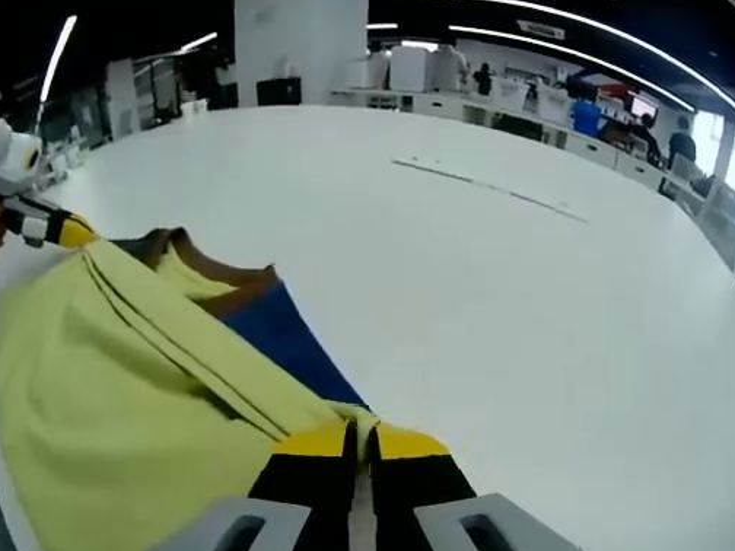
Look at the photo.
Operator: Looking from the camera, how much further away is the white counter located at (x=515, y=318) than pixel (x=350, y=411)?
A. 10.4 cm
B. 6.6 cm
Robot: B
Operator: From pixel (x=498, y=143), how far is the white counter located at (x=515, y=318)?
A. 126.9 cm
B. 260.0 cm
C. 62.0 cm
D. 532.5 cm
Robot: C
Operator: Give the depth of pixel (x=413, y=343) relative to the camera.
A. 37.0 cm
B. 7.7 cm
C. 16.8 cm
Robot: C
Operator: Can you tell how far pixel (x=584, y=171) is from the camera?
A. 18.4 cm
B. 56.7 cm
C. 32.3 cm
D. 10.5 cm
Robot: B
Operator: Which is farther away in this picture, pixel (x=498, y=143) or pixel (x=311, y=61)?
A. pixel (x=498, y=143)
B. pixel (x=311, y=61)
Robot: B
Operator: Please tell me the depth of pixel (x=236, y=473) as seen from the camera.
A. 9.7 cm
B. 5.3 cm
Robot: A
